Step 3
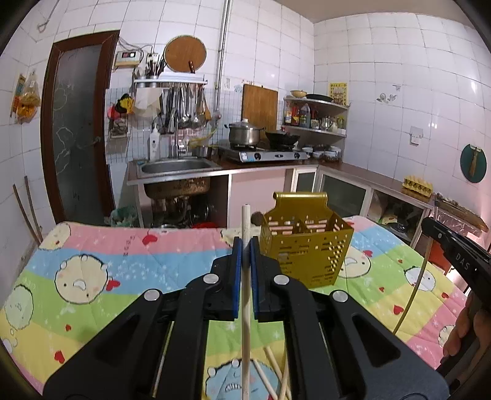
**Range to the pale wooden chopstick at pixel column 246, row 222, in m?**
approx. 0.13 meters

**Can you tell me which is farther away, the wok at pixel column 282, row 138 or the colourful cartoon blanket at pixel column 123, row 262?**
the wok

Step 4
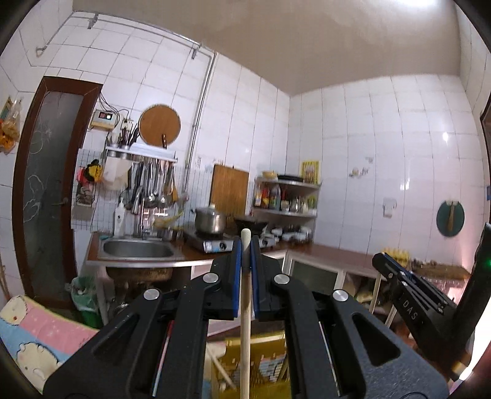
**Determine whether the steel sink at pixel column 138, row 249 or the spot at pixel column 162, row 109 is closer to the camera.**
the steel sink at pixel column 138, row 249

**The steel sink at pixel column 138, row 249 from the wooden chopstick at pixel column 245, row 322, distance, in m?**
approx. 1.15 meters

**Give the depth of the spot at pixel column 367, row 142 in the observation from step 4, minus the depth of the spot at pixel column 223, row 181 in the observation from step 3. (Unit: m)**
0.43 meters

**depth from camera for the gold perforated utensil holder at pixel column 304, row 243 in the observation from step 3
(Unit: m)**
approx. 0.27 meters

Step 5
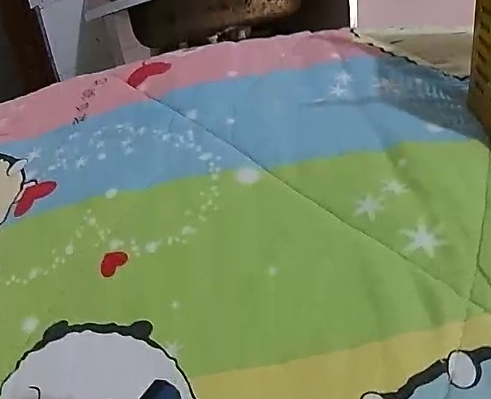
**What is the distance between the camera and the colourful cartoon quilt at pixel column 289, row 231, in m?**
approx. 0.20 meters

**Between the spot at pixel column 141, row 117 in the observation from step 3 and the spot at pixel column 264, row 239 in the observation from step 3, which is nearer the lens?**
the spot at pixel column 264, row 239 in the observation from step 3

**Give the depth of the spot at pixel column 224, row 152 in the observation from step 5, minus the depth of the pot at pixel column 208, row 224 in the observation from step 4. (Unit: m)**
-1.05 meters

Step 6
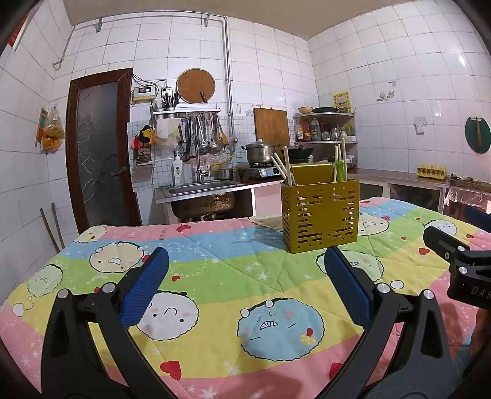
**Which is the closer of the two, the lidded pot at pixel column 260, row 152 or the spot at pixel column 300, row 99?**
the lidded pot at pixel column 260, row 152

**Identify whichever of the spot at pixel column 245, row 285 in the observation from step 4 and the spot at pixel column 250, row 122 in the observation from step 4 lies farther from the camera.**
the spot at pixel column 250, row 122 in the observation from step 4

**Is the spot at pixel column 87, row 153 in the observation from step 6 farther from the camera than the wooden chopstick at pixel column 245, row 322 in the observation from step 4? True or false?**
true

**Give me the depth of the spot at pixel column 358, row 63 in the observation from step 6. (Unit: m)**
approx. 1.52 meters

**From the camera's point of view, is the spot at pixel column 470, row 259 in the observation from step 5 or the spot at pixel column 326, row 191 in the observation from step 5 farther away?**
the spot at pixel column 326, row 191 in the observation from step 5

